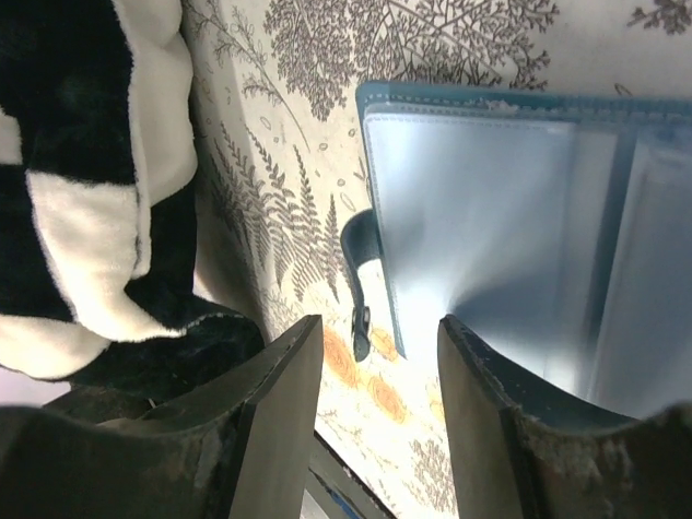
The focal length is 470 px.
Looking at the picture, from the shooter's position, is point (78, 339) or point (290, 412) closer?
point (290, 412)

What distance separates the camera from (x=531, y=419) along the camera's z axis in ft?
0.208

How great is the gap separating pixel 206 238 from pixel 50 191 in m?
0.169

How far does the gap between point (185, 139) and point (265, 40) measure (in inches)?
3.29

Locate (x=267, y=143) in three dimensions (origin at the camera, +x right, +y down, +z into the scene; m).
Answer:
(-0.036, -0.054, 0.223)

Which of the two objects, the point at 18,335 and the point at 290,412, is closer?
the point at 290,412

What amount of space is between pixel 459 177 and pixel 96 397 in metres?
0.389

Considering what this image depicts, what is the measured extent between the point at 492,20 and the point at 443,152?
0.034 m

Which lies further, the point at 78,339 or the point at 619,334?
the point at 78,339

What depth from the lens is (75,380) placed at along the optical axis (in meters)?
0.283

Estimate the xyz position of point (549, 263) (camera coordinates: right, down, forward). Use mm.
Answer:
(51, 1, 115)

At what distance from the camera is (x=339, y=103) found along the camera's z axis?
167 millimetres

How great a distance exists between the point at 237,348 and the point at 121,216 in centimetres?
14.5

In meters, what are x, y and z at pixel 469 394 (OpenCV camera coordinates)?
(0.024, 0.027, 0.091)

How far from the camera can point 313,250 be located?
0.762 feet

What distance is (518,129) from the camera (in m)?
0.106

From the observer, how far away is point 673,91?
0.274 ft

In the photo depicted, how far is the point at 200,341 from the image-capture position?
11.99 inches

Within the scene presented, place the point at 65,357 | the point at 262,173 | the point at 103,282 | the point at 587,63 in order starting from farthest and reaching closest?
the point at 65,357 > the point at 262,173 > the point at 103,282 > the point at 587,63

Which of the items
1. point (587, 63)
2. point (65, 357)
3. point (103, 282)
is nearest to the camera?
point (587, 63)

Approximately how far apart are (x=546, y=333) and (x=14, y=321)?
0.790 feet

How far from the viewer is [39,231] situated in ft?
0.688

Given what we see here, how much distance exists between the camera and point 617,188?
9.3cm
